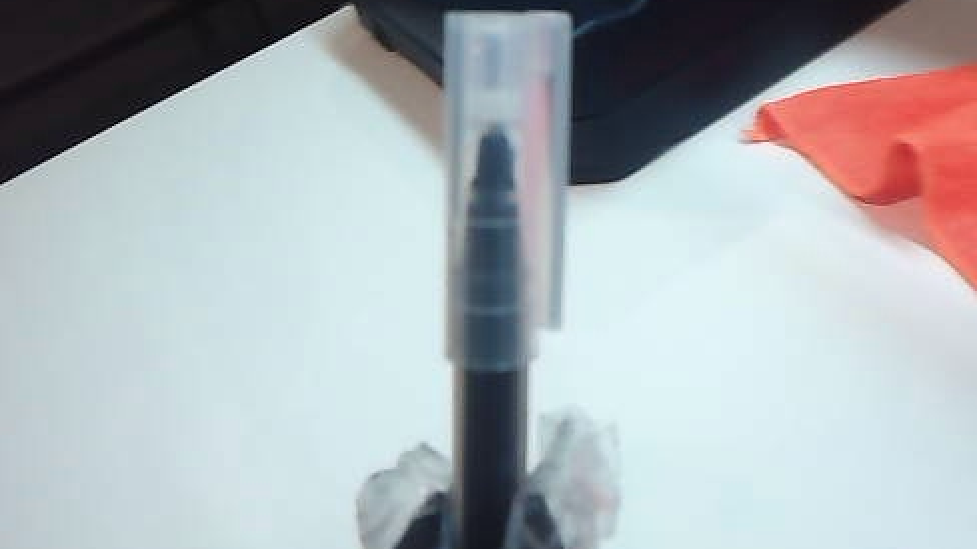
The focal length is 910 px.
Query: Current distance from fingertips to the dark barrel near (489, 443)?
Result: 0.8 cm
